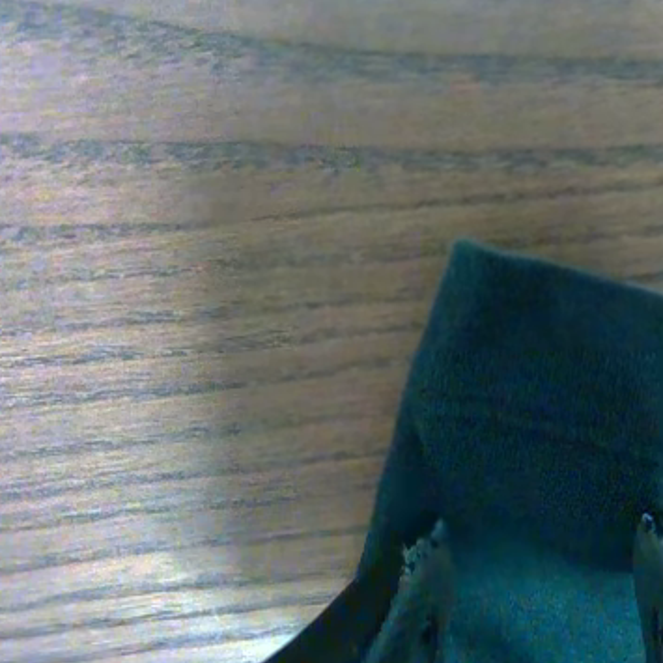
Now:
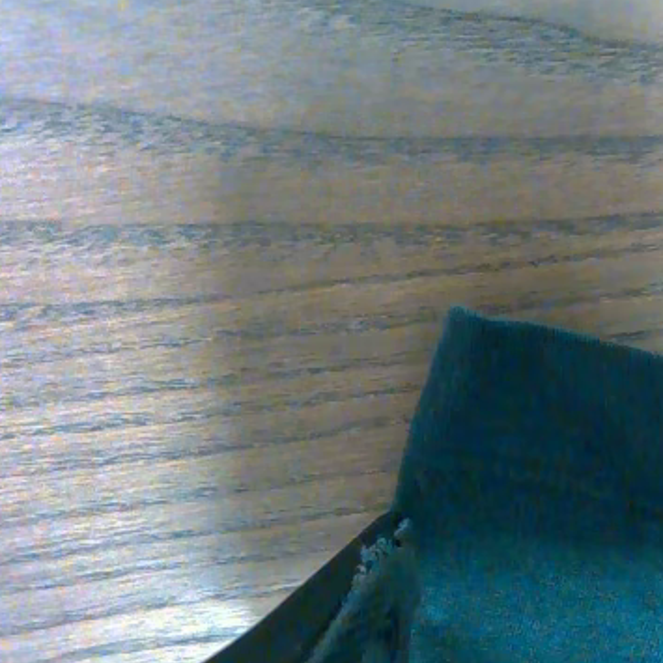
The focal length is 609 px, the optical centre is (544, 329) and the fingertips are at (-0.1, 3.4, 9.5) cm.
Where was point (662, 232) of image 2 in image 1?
out of view
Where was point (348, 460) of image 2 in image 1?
[347, 402]
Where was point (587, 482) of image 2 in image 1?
[596, 433]
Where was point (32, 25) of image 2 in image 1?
out of view
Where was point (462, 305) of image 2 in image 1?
[469, 238]
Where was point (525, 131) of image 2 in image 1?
[546, 50]
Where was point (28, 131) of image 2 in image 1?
[0, 33]
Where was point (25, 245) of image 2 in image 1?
out of view
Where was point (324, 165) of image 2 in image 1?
[325, 81]
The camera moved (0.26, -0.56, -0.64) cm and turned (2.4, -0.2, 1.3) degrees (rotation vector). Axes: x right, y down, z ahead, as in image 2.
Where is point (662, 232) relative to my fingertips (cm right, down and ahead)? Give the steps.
Match in image 1: out of view, so can't triangulate
Depth: about 10.0 cm
Right of the camera = (x - centre x) * depth / focal length = (662 - 544) * 10.0 / 609 = 1.9 cm
Down from the camera = (y - centre y) * depth / focal length = (232 - 329) * 10.0 / 609 = -1.6 cm
Offset = (right, down, depth) - fingertips = (1.9, -1.6, 10.0) - (-0.1, 3.4, 9.5) = (2.0, -5.0, 0.5) cm
Between the fingers? no
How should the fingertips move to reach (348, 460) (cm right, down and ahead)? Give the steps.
Match in image 1: (347, 402)
Lens distortion: small
Without the rotation = (347, 402) rotated by (-2.4, 0.2, -1.3) degrees = (350, 432)
Disparity in y = 432 - 460 = -28 px
Pixels from centre = 432 - 329 = 103 px
Depth = (focal length * move down - pixels from centre * move ahead) / disparity = (609 * (-0.56) - 103 * (-0.64)) / (-28) = (-341.04 - (-65.92)) / (-28) = -275.12 / (-28) = 9.8 cm
Right of the camera = (x - centre x) * depth / focal length = (348 - 544) * 9.8 / 609 = -3.2 cm
Down from the camera = (y - centre y) * depth / focal length = (460 - 329) * 9.8 / 609 = 2.1 cm
Offset = (right, down, depth) - fingertips = (-3.2, 2.1, 9.8) - (-0.1, 3.4, 9.5) = (-3.1, -1.3, 0.3) cm
Between the fingers? maybe
